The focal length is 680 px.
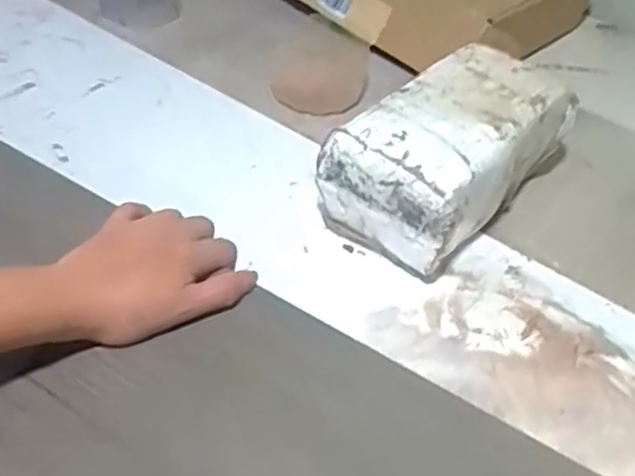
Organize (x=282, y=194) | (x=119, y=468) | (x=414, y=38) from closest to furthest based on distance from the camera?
(x=119, y=468)
(x=282, y=194)
(x=414, y=38)

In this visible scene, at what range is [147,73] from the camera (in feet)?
2.477

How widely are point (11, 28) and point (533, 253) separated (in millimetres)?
658

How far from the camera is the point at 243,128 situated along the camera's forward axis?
69.3cm

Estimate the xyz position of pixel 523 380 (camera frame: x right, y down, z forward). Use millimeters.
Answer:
(150, 104, 498)

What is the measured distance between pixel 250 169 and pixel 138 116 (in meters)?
0.139

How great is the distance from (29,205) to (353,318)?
0.257 meters

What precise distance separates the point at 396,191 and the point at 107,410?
0.257 metres

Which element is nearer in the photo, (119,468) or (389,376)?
(119,468)

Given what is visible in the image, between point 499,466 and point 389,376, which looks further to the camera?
point 389,376

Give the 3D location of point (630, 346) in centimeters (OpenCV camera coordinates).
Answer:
(24.5, 8.5, 53.4)

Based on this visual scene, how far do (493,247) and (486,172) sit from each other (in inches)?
4.23

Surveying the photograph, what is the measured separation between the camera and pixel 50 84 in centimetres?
73.0

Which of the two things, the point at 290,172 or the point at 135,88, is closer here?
the point at 290,172

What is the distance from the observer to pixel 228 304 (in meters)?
0.432

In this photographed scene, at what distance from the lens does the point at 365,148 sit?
51.8 cm

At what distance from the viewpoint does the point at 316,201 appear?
0.621 meters

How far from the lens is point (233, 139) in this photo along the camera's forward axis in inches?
26.74

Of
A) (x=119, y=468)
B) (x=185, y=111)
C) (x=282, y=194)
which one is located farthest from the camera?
(x=185, y=111)

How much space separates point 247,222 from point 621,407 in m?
0.329

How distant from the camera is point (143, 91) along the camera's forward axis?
72.2 centimetres

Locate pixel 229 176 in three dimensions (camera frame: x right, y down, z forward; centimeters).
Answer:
(-8.2, -5.8, 64.0)

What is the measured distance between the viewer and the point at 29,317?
0.358 metres
